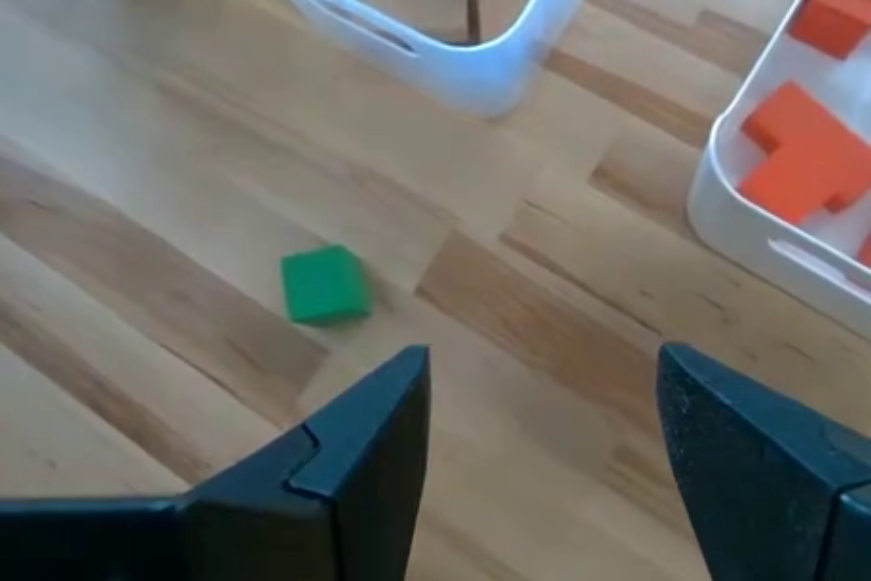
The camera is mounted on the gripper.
Depth of the green block at (325, 287) from the viewer?
274 mm.
How wide does the green block at (325, 287) measure?
36 mm.
